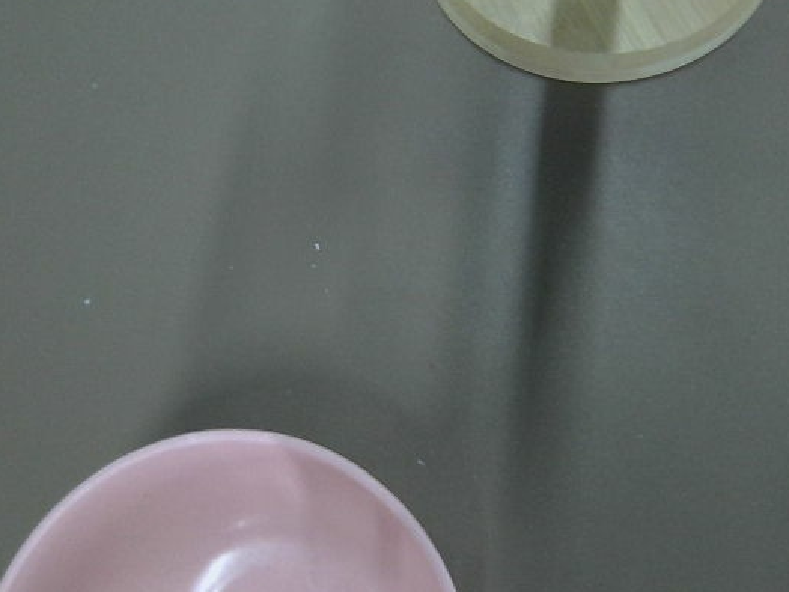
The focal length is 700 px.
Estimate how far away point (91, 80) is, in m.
0.294
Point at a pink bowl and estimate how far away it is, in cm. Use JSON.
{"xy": [231, 567], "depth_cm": 23.7}
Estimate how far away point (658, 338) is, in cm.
25.1
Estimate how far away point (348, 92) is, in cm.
28.4
